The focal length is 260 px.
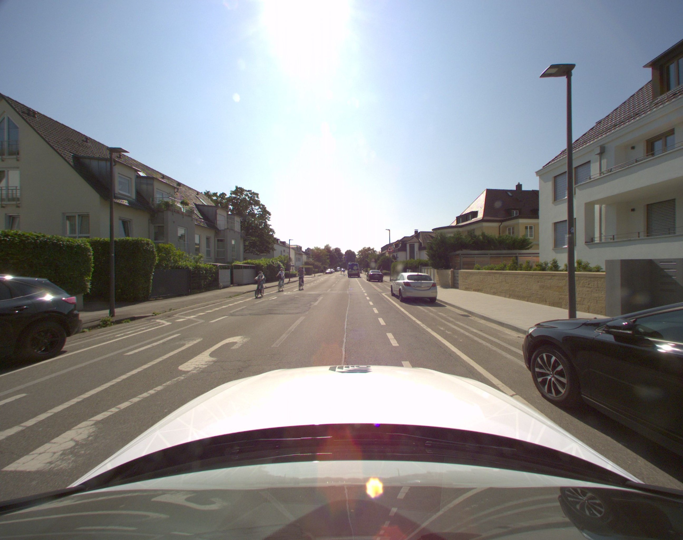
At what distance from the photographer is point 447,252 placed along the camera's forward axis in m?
21.0

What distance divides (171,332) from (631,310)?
8.30m

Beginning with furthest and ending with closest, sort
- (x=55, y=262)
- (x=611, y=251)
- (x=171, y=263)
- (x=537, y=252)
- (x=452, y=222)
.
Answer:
1. (x=452, y=222)
2. (x=537, y=252)
3. (x=171, y=263)
4. (x=611, y=251)
5. (x=55, y=262)

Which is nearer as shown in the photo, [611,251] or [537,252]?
[611,251]

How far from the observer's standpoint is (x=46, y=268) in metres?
8.77

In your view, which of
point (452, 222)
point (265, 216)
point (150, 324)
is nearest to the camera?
point (150, 324)

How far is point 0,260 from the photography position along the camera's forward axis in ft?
25.5

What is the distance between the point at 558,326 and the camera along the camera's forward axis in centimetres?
301

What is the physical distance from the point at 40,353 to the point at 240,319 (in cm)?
407

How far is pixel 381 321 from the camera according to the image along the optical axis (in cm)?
740

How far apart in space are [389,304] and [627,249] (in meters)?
10.3

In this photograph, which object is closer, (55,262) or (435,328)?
(435,328)

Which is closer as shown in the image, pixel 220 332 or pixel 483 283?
pixel 220 332

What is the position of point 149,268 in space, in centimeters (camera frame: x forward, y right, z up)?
(1344, -1037, 0)

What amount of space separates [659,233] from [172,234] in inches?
1153

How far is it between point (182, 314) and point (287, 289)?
36.9 feet

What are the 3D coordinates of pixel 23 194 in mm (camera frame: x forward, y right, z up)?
(16090, -20309, 4589)

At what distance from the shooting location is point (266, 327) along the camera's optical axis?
676 cm

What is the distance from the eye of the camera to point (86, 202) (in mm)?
16024

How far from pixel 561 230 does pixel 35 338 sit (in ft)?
74.6

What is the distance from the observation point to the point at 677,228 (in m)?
10.7

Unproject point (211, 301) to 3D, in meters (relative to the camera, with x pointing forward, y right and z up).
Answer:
(13.63, -7.19, -1.74)

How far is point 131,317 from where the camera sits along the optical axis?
357 inches
